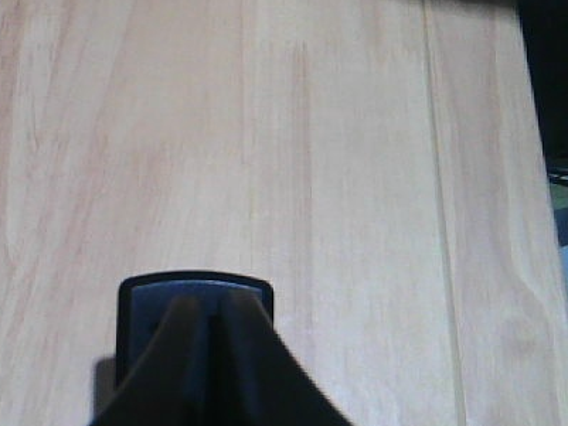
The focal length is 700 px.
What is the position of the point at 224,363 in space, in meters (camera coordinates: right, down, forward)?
(-0.008, 0.020, 0.097)

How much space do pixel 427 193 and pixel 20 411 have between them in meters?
0.150

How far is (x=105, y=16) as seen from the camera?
254mm

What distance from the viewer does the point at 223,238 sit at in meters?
0.223

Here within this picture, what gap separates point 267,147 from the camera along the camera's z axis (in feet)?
0.796

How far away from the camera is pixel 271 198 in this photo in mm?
234

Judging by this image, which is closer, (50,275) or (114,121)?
(50,275)

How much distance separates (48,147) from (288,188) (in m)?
0.082

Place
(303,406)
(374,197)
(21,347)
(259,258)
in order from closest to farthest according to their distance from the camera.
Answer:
(303,406) < (21,347) < (259,258) < (374,197)

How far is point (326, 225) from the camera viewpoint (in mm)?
236

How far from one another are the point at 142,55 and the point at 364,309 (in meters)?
0.118

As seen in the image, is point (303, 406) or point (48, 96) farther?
point (48, 96)

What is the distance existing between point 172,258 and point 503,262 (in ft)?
0.368

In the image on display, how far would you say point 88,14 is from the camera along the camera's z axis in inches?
9.95

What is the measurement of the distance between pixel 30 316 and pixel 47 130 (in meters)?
0.064

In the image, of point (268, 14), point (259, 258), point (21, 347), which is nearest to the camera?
point (21, 347)

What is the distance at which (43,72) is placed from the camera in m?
0.239

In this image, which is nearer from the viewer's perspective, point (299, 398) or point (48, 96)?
point (299, 398)

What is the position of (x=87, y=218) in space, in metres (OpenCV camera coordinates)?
(-0.063, 0.002, 0.219)

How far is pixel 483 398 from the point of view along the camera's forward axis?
8.96 inches

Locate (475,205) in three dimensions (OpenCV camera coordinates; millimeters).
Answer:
(66, -3, 254)

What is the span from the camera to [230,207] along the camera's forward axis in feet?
0.751
